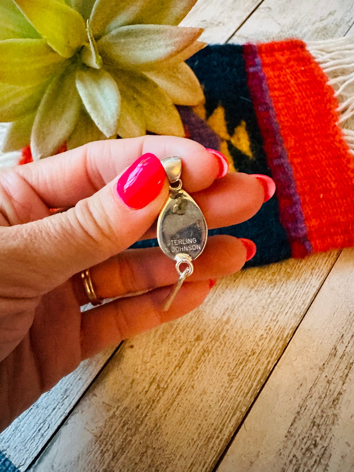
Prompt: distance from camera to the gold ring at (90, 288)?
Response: 18.0 centimetres

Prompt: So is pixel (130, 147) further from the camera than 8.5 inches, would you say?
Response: no

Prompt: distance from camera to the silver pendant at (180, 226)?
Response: 14.5 centimetres

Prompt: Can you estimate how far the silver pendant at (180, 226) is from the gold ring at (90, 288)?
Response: 5.3 centimetres

